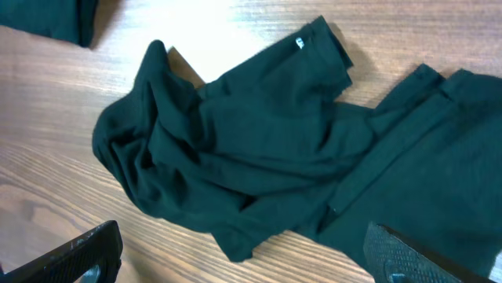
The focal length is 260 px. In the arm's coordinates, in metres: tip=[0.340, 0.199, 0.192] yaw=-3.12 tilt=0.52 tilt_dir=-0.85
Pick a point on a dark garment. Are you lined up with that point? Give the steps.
Dark garment: at (241, 158)
Going straight down, the gripper lands at: (310, 167)
Error right in the image ≈ -0.078 m
Error up in the image ≈ 0.007 m
Image right, in the arm's axes = (cos(yaw), sin(yaw)) = (cos(-3.12), sin(-3.12)) = (-1.000, -0.022)
Image up, in the arm's axes = (-sin(yaw), cos(yaw)) = (0.022, -1.000)
Move = error right · image right + error up · image up = -0.078 · (-1.000, -0.022) + 0.007 · (0.022, -1.000) = (0.078, -0.005) m
New position = tip + move = (0.340, 0.199) + (0.078, -0.005) = (0.418, 0.194) m
Distance to move = √(0.078² + (-0.005)²) = 0.078 m
Lined up (within 0.02 m)? 0.078 ≥ 0.02, so no
